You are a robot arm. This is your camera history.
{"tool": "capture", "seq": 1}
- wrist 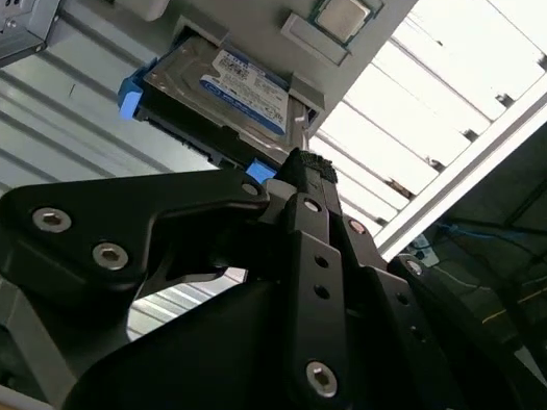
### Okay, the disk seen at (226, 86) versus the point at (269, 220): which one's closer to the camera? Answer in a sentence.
Out of the disk seen at (226, 86) and the point at (269, 220), closest to the camera is the point at (269, 220).

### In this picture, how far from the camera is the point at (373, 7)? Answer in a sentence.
The point at (373, 7) sits 302 millimetres from the camera.

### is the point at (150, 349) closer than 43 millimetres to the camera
No.

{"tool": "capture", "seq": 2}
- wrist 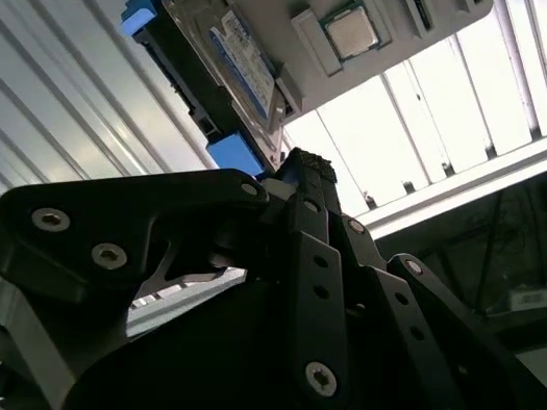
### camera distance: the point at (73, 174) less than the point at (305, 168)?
No.

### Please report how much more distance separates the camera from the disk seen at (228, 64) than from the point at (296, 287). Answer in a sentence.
Seen from the camera, the disk seen at (228, 64) lies further off than the point at (296, 287) by about 145 millimetres.

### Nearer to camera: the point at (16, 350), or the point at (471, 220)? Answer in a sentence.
Of the point at (16, 350) and the point at (471, 220), the lower depth value goes to the point at (16, 350).

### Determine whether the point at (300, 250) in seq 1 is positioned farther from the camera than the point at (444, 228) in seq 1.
No.

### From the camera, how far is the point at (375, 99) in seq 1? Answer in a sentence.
From where the picture was taken, the point at (375, 99) in seq 1 is about 359 millimetres away.

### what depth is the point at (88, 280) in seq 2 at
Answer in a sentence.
The point at (88, 280) in seq 2 has a depth from the camera of 68 millimetres.

